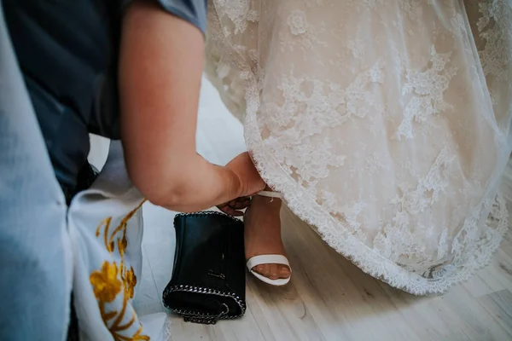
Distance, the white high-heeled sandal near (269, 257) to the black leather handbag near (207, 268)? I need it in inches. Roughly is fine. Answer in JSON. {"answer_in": 5}
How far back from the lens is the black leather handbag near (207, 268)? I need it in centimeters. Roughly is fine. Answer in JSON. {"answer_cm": 118}
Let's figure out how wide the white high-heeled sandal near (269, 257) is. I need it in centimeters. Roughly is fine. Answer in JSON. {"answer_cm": 8}
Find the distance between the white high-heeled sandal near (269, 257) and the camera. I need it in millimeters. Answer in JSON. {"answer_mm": 1238}
